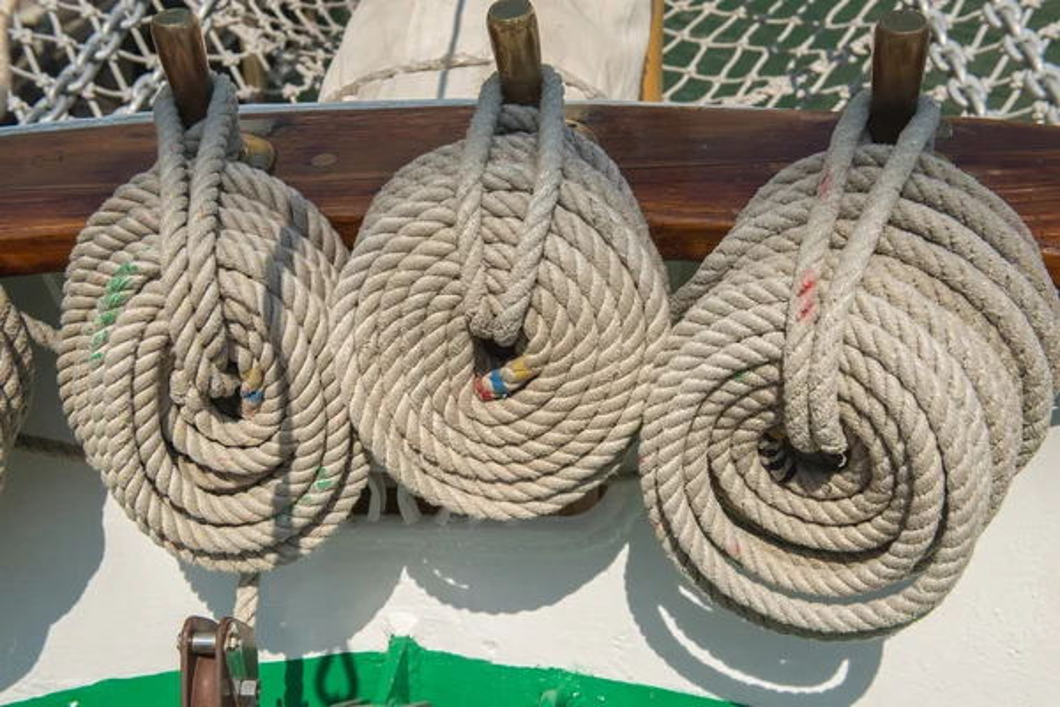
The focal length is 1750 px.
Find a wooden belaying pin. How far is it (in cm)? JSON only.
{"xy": [898, 73], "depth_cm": 145.9}
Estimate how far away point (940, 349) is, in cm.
139.4
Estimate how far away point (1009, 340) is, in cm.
143.5
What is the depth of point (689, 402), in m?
1.448
